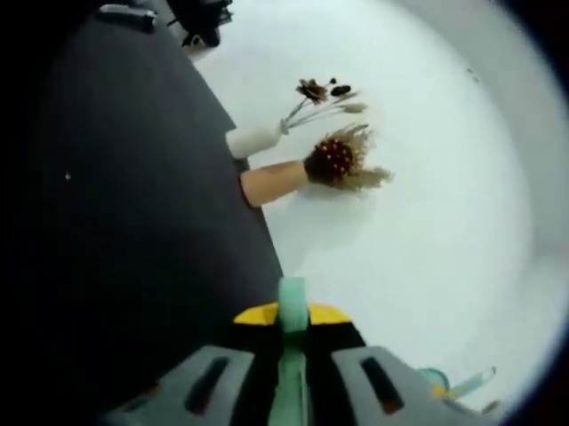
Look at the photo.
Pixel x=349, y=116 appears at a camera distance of 21 inches.
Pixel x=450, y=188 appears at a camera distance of 20 inches.
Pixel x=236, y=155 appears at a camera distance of 15 inches.
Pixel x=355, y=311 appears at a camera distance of 20 inches.
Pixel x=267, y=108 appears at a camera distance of 22 inches.
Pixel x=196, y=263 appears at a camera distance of 6 inches.
